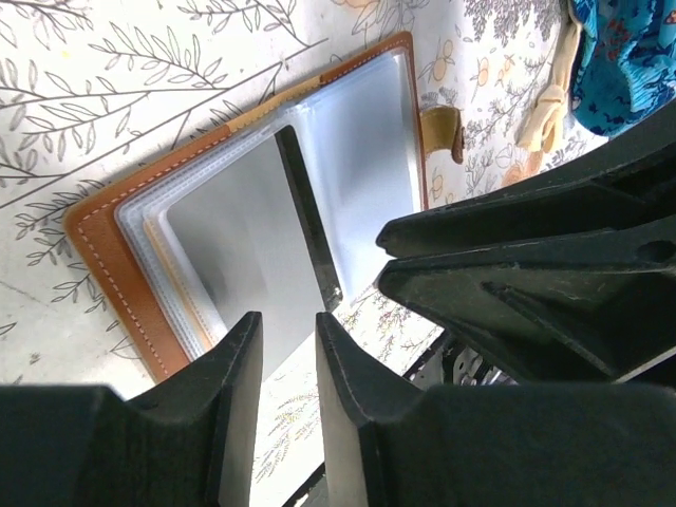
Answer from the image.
- Where along the depth axis is point (18,31), counting from the camera?
- 9.7 cm
- Where along the depth axis is point (101,165), counting from the camera?
- 11.9 cm
- Where along the depth axis is point (146,382), counting from the camera?
- 15.0 cm
- Where along the depth axis is point (217,225), counting from the camera?
- 14.4 cm
- Where along the depth axis is point (226,164), counting from the camera?
- 14.1 cm
- Where along the depth axis is point (86,97), counting from the camera?
- 11.2 cm
- Point (559,143) — depth?
- 35.8 cm
